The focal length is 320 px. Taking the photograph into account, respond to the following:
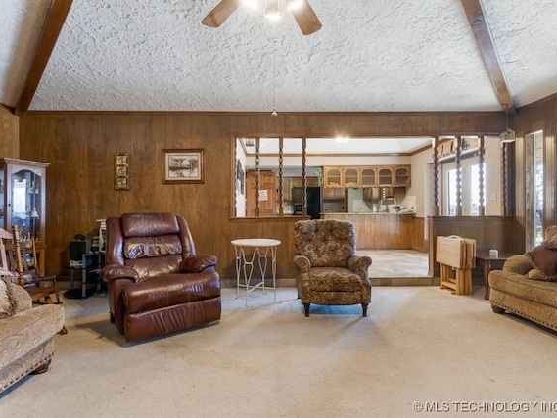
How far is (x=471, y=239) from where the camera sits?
14.3 ft

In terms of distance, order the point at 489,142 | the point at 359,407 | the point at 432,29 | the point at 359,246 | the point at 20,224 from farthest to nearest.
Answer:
the point at 359,246
the point at 489,142
the point at 20,224
the point at 432,29
the point at 359,407

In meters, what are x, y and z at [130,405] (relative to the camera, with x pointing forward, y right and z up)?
(1.81, -0.84, -1.12)

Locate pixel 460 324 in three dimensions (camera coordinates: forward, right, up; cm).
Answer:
(307, 176, -111)

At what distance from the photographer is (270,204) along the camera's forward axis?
887 cm

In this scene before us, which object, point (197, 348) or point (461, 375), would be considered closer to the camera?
point (461, 375)

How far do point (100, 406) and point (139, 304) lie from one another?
2.87ft

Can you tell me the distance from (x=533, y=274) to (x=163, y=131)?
4.76m

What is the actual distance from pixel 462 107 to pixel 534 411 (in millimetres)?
4093

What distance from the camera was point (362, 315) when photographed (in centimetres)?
328

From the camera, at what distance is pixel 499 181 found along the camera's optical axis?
16.8 ft

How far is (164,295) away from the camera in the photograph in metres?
2.72

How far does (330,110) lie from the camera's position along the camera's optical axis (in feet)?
15.3

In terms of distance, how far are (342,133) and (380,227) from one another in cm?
369

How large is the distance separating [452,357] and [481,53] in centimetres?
320

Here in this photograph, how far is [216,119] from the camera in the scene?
15.2 feet

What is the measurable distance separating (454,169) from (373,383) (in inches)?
247

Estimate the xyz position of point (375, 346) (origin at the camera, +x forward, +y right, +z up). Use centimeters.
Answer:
(257, 78, -111)

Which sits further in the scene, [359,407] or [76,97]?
[76,97]

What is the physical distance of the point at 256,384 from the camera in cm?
203

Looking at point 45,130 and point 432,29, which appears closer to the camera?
point 432,29

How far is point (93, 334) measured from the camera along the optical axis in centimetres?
285

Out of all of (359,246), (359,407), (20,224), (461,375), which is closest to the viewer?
(359,407)
